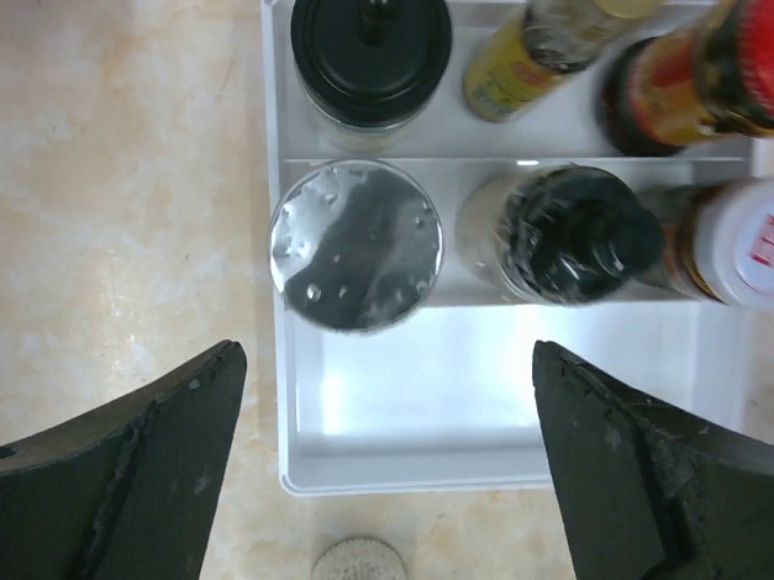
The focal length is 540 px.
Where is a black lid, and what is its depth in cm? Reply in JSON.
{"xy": [368, 31], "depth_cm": 17.7}
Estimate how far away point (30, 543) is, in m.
0.060
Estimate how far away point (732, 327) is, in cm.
31.1
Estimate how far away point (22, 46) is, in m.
0.296
